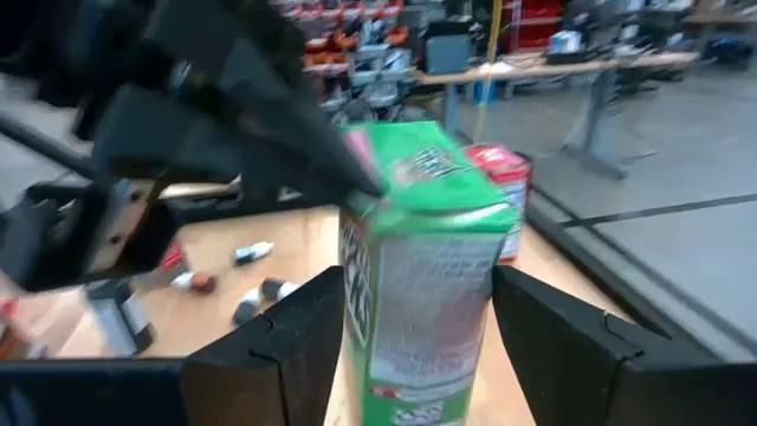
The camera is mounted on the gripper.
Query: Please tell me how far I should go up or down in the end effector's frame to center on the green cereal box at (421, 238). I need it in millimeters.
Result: 17 mm up
